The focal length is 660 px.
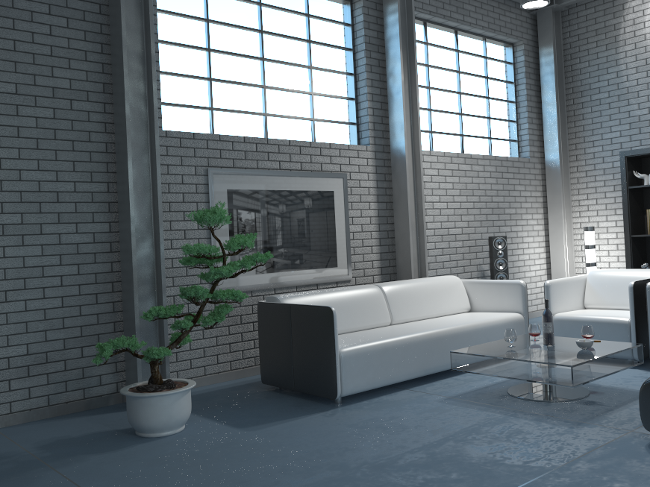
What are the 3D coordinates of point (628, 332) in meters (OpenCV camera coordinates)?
(2.33, 0.69, 5.04)

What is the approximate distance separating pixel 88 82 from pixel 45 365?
1.98 meters

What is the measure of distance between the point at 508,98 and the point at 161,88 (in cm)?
481

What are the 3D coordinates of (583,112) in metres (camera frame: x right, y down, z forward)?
(3.25, -1.66, 8.23)

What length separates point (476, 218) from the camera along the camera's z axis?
7539 mm

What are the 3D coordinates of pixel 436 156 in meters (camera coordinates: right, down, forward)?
(1.20, -0.94, 7.12)

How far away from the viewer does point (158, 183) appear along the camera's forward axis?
4719 mm

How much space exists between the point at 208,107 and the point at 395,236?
2.22 meters

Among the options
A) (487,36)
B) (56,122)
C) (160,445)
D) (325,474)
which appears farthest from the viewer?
(487,36)

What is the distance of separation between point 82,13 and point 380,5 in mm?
3088

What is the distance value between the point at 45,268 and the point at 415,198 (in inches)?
139

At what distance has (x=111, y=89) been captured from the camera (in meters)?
4.83

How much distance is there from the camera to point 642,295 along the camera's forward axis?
16.7 ft

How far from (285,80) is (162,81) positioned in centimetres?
124

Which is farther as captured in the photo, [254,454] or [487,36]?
[487,36]

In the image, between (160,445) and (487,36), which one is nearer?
(160,445)

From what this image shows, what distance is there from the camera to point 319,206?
6.03 m

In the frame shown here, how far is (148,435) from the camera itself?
3.88 m

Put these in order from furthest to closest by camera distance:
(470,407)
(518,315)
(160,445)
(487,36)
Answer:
(487,36)
(518,315)
(470,407)
(160,445)

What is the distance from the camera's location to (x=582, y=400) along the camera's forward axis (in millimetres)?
4155

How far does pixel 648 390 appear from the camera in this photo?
3.27 metres

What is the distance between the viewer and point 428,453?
3.33 m

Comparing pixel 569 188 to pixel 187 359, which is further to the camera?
pixel 569 188
